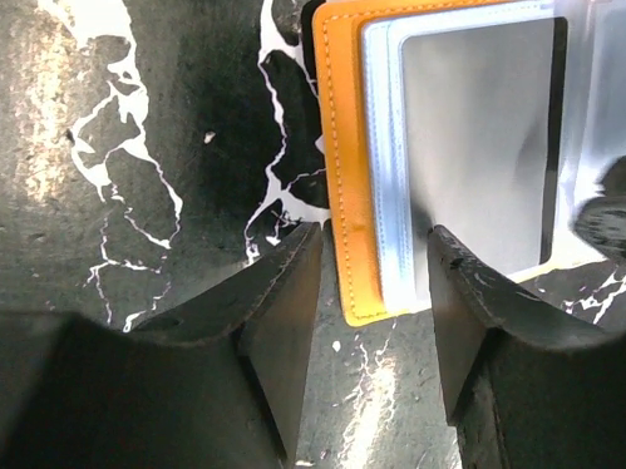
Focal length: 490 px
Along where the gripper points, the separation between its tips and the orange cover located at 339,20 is 30 mm.
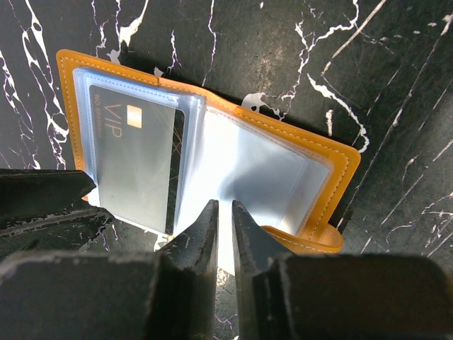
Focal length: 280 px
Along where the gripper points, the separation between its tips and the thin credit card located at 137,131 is 29 mm.
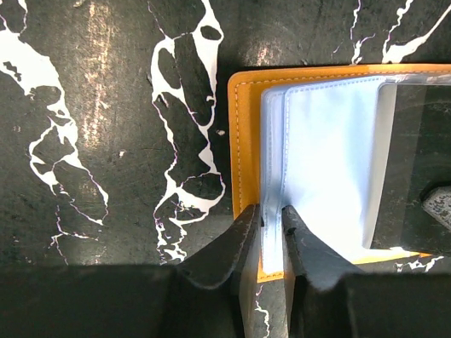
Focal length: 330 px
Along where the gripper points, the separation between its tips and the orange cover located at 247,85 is 23 mm.
